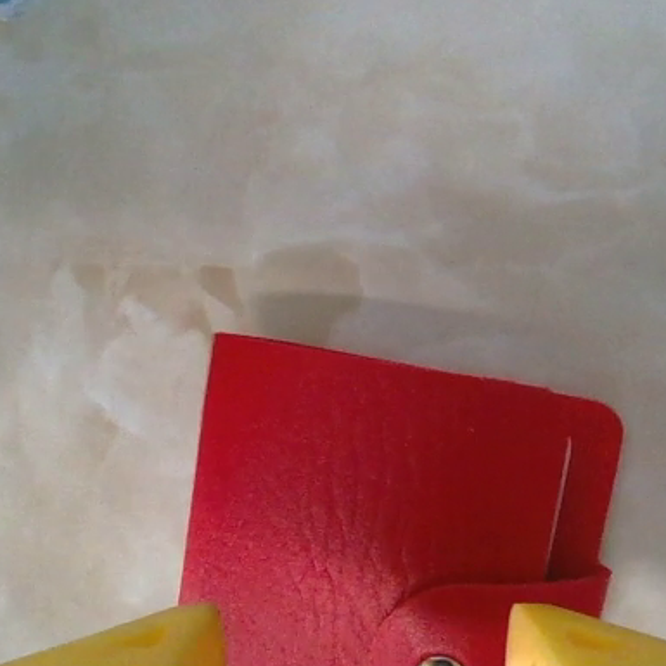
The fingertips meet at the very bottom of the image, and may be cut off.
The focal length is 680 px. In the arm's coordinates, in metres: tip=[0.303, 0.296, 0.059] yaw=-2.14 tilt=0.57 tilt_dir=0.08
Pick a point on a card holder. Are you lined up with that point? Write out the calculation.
Card holder: at (381, 497)
Going straight down, the gripper lands at: (430, 575)
Gap right in the picture ≈ -0.009 m
Gap up in the picture ≈ 0.013 m
Picture right, in the arm's axes = (cos(yaw), sin(yaw)) = (cos(-2.14), sin(-2.14)) = (-0.539, -0.842)
Picture up, in the arm's axes = (-sin(yaw), cos(yaw)) = (0.842, -0.539)
Move = gap right × picture right + gap up × picture up = -0.009 × (-0.539, -0.842) + 0.013 × (0.842, -0.539) = (0.016, 0.001) m
Goal = tip + move = (0.303, 0.296) + (0.016, 0.001) = (0.319, 0.297) m
Length of the move = √(0.016² + 0.001²) = 0.016 m
Lined up (within 0.02 m)? 0.016 < 0.02, so yes
